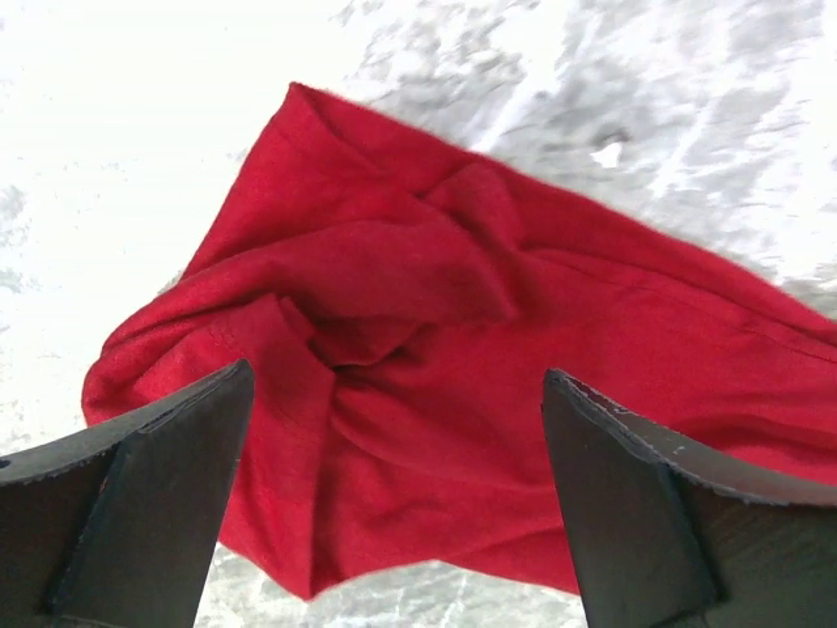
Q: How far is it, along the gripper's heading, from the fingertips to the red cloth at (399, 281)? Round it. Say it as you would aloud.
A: five centimetres
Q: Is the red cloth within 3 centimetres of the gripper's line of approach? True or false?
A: true
